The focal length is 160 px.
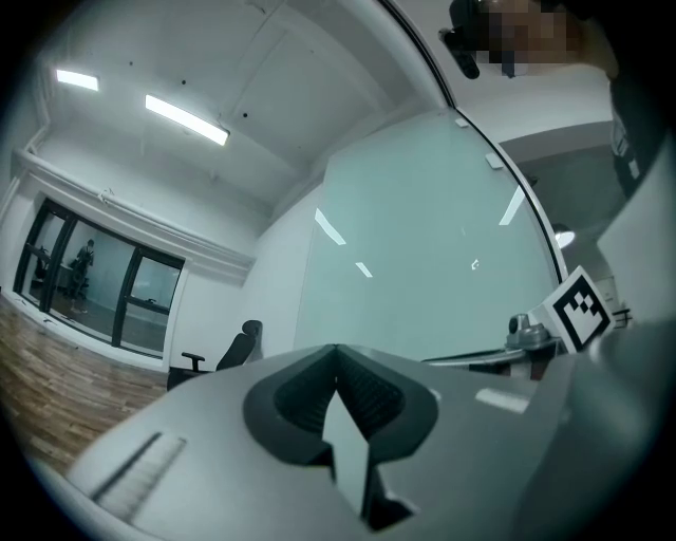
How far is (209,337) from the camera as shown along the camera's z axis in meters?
1.968

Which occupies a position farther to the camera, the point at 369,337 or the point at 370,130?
the point at 370,130

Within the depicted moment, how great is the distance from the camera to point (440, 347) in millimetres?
316

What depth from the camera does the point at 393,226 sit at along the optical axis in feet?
1.682

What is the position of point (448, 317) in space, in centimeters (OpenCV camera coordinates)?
(26.5, 11.5, 32.7)

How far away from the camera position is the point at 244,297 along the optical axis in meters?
2.236

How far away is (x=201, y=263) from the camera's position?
2.090 meters

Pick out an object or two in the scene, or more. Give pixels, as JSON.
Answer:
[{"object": "glass door", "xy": [424, 254]}]

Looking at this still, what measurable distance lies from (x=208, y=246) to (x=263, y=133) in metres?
1.823

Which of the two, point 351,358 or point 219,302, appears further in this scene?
point 219,302

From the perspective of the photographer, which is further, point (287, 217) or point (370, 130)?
point (287, 217)

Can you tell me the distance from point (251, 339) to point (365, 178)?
1594 mm

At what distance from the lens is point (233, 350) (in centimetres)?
135.1

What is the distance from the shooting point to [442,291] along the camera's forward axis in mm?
356

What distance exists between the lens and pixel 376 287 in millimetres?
489

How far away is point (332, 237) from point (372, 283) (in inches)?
12.72

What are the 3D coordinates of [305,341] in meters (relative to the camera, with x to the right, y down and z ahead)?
(-0.133, 0.306, 0.632)

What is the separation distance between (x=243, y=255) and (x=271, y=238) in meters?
0.643
